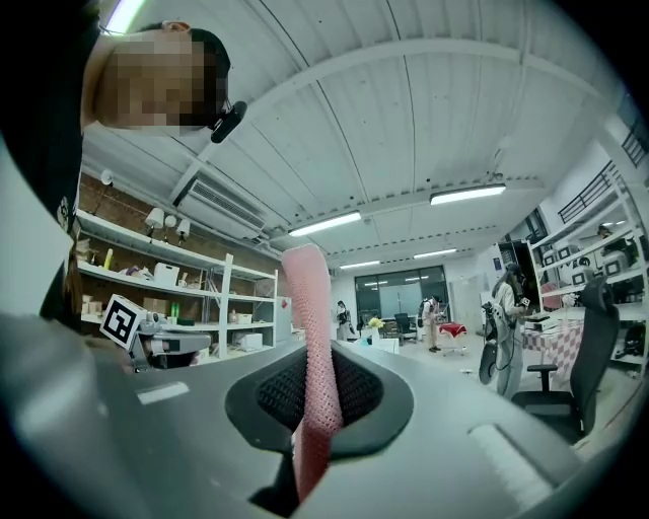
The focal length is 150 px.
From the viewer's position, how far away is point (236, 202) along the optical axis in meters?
1.974

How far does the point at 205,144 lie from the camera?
116.6cm

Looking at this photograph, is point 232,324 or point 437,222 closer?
point 232,324

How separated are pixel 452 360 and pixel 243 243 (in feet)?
15.484

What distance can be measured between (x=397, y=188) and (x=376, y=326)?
6.395ft

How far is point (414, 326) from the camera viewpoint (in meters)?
4.344

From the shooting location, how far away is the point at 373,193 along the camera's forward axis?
213.6 centimetres

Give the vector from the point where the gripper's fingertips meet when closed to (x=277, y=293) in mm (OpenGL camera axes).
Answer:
(-1169, -714, -3556)

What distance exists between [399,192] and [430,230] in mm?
1769

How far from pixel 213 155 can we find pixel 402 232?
372.5 centimetres

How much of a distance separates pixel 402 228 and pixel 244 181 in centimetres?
312.0

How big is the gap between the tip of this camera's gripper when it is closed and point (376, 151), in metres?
1.987

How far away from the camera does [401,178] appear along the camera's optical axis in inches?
72.03

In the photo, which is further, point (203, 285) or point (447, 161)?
point (203, 285)

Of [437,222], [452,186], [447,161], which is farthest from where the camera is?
[437,222]

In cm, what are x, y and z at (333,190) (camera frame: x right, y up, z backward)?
(12.1, 105.0, -208.2)

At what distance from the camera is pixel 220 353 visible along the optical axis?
1564mm

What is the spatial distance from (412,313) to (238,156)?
19.061 feet

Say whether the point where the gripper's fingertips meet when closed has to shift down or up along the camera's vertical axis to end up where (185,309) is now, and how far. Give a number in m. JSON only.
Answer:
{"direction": "down", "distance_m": 0.636}

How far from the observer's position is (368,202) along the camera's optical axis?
2.329 metres

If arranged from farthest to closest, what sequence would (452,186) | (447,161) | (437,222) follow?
(437,222) > (452,186) > (447,161)

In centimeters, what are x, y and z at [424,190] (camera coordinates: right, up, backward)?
(153.0, 111.7, -197.6)

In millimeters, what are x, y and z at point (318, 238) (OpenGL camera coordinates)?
(-137, 561, -3547)

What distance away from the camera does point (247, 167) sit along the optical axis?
1.592m

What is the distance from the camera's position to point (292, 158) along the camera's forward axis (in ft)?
5.087

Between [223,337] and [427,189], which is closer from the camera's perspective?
[223,337]

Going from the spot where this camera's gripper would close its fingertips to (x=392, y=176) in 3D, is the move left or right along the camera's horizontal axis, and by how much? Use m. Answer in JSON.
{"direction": "right", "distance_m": 0.930}
